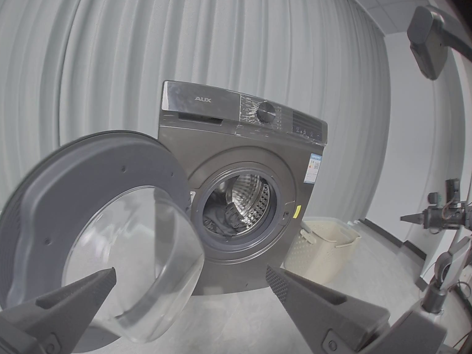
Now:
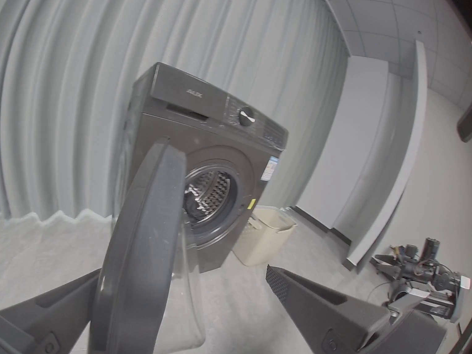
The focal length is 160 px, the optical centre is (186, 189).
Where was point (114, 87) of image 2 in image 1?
[153, 112]
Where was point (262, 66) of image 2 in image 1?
[294, 64]
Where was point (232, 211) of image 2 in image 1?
[273, 220]
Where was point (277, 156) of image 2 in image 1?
[320, 153]
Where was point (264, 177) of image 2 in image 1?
[307, 179]
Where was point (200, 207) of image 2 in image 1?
[244, 219]
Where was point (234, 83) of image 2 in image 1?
[268, 84]
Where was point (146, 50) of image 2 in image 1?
[175, 75]
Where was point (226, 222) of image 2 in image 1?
[269, 233]
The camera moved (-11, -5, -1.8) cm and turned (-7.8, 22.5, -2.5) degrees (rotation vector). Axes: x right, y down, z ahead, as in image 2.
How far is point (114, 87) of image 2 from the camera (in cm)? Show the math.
In image 1: (153, 112)
Lens distortion: too large to triangulate
Depth ≈ 67.3 cm
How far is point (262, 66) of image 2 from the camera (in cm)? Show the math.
In image 1: (294, 64)
Lens distortion: too large to triangulate
Depth ≈ 93.5 cm
